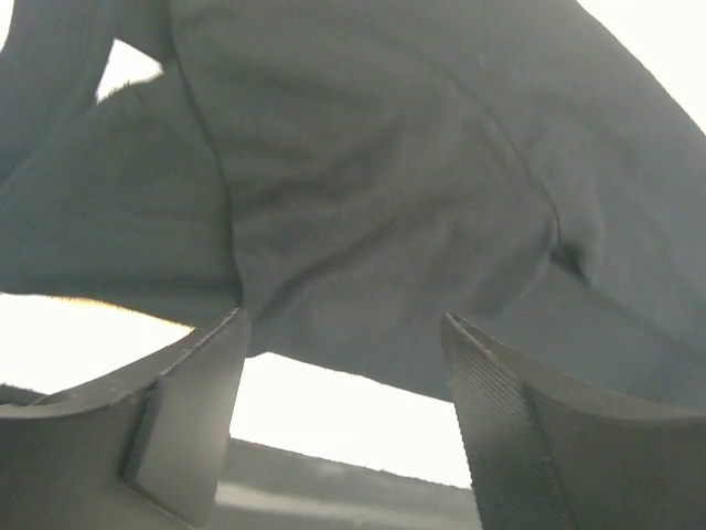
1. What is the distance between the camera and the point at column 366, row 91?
about 19.9cm
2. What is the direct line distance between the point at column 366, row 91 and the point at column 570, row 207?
about 15.0cm
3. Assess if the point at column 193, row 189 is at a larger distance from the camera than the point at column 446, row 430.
no
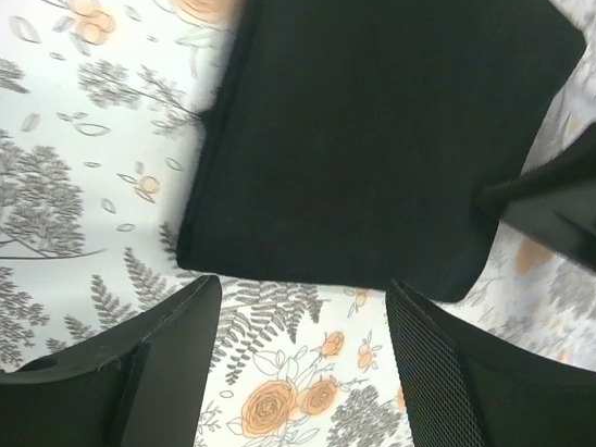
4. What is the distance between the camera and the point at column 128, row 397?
about 7.8cm
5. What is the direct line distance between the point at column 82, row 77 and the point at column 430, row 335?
about 15.5cm
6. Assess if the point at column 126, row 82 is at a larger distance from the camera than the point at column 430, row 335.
yes
